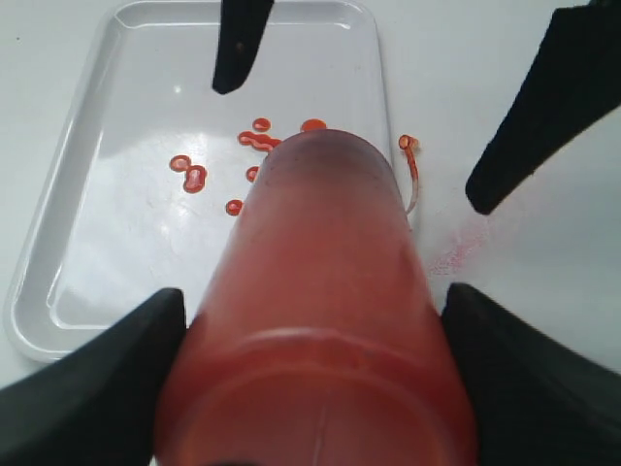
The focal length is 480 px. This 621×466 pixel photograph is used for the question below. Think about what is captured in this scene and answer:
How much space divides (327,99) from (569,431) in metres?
0.259

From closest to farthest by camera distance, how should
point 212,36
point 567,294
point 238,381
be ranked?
1. point 238,381
2. point 567,294
3. point 212,36

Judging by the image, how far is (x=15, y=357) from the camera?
8.84 inches

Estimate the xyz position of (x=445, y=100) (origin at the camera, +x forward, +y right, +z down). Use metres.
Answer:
(0.308, 0.088, -0.071)

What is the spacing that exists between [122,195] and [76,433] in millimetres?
216

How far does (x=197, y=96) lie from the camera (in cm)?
30.6

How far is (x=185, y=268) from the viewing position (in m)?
0.245

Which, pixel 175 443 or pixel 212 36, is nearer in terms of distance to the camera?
pixel 175 443

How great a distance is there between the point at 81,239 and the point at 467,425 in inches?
8.84

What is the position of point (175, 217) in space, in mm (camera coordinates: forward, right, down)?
(260, -73, 3)

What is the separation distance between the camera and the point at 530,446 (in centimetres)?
7.6

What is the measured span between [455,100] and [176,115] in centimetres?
17.7

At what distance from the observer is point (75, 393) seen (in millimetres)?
71

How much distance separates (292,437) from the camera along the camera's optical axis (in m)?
0.079

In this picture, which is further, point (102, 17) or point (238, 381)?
point (102, 17)

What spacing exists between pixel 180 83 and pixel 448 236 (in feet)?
0.634

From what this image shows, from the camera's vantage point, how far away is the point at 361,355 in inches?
3.03

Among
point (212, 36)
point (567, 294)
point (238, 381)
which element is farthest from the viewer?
point (212, 36)

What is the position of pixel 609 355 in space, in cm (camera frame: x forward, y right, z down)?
(22.7, 14.1, 6.8)

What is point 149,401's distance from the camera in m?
0.089

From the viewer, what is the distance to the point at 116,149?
0.932 ft

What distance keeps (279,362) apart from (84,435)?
3.0cm

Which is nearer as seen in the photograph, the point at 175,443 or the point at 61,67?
the point at 175,443
